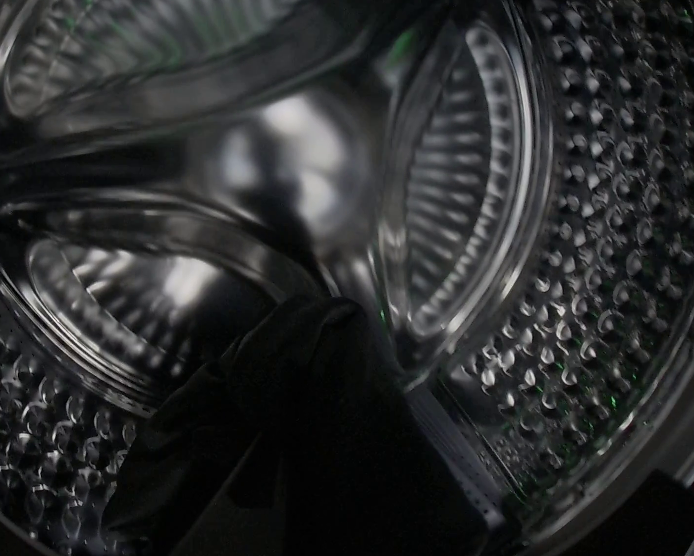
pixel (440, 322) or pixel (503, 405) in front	Pixel (503, 405).
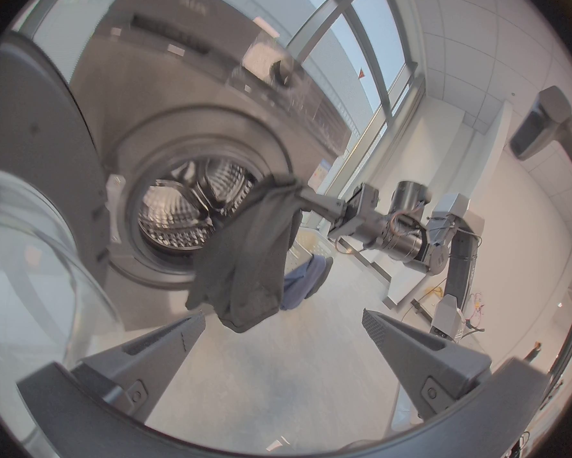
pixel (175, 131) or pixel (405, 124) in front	Pixel (175, 131).
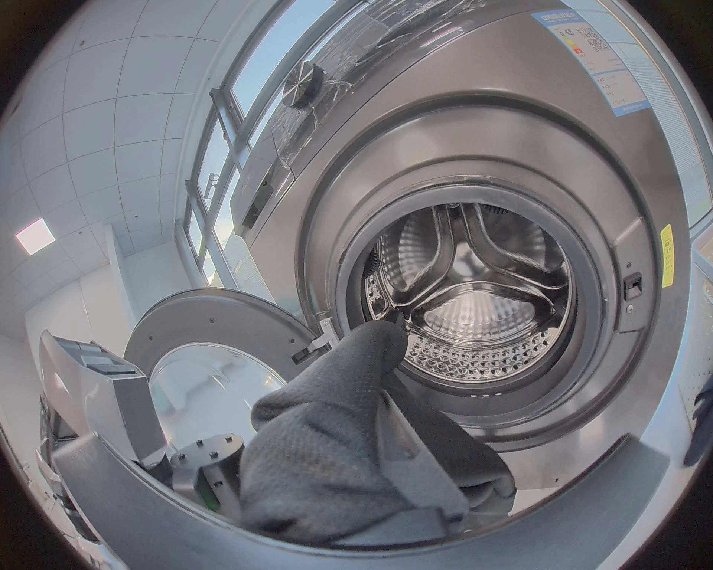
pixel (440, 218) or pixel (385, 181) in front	Pixel (385, 181).
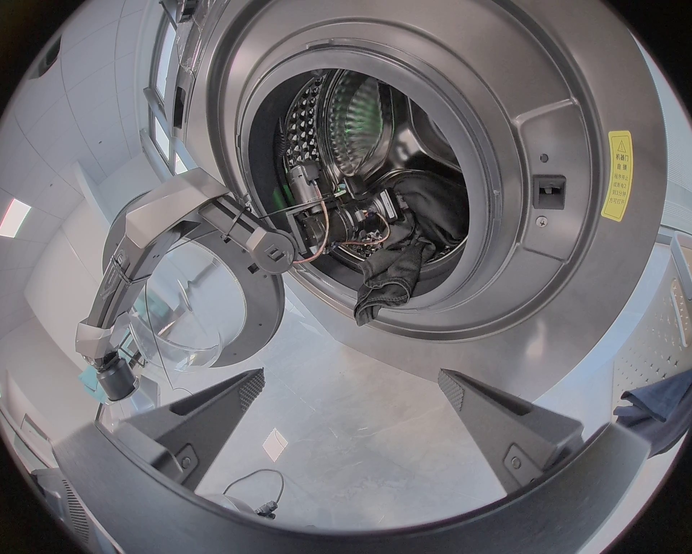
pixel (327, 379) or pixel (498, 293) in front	Pixel (498, 293).
